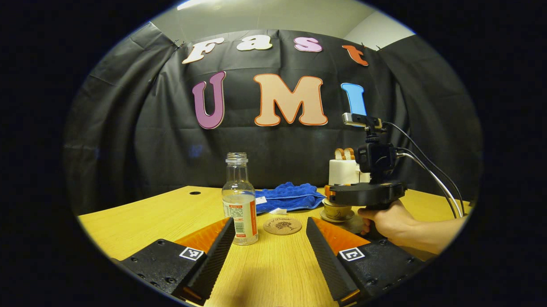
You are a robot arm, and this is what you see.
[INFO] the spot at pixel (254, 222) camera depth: 8.7 inches.
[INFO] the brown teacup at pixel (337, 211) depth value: 11.2 inches.
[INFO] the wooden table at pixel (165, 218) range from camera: 11.0 inches.
